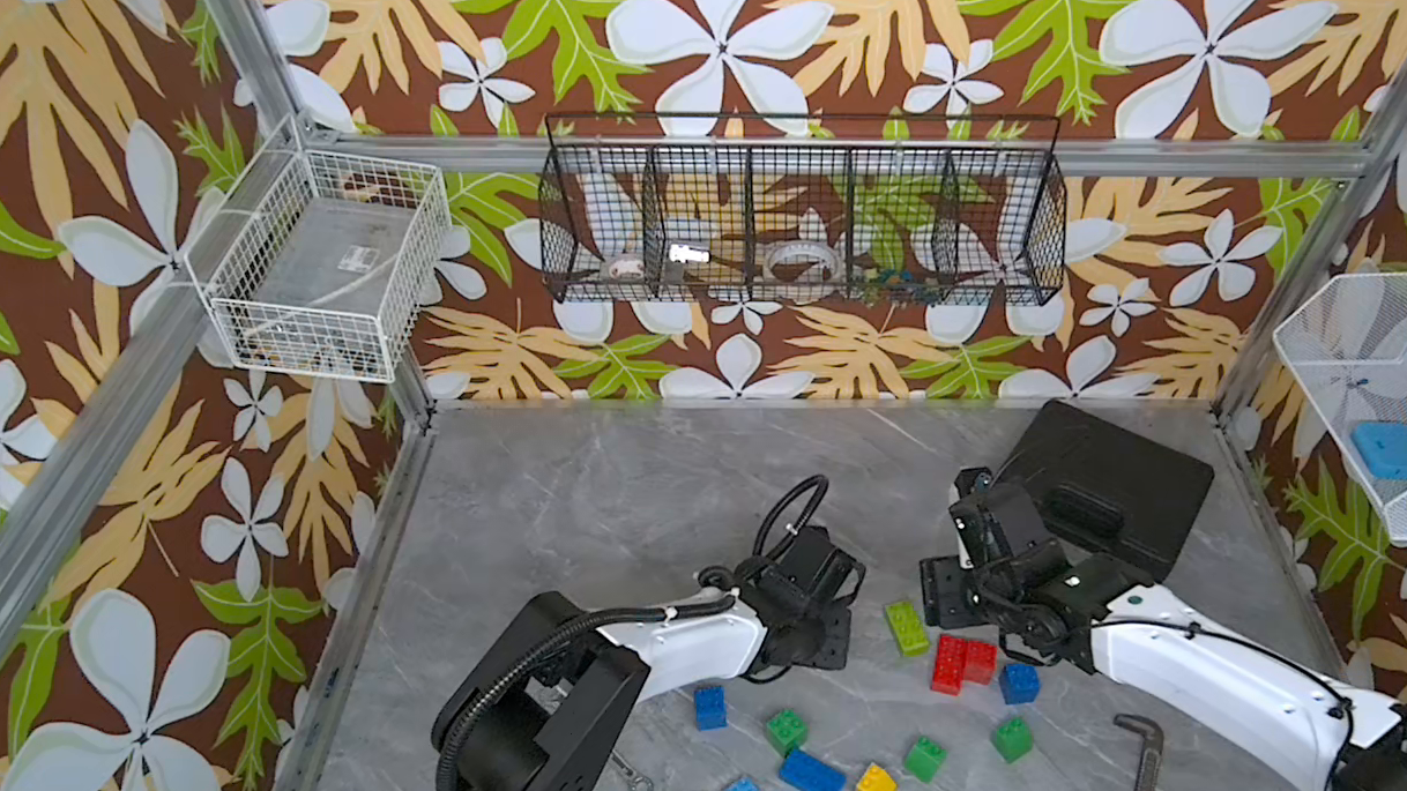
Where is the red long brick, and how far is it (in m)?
(958, 663), 0.949 m
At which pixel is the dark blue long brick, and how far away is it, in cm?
(825, 782), 87.7 cm
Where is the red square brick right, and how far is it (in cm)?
(979, 659), 93.9 cm
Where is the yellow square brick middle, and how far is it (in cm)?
(877, 790), 86.5 cm
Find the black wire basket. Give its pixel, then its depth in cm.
(865, 209), 97.8 cm
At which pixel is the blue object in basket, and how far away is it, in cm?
(1392, 449), 82.3 cm
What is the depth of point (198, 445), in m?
0.795
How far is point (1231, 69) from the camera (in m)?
0.890
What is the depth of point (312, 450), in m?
0.998
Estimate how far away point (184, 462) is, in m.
0.778
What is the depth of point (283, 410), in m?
0.932
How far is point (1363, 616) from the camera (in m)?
0.990
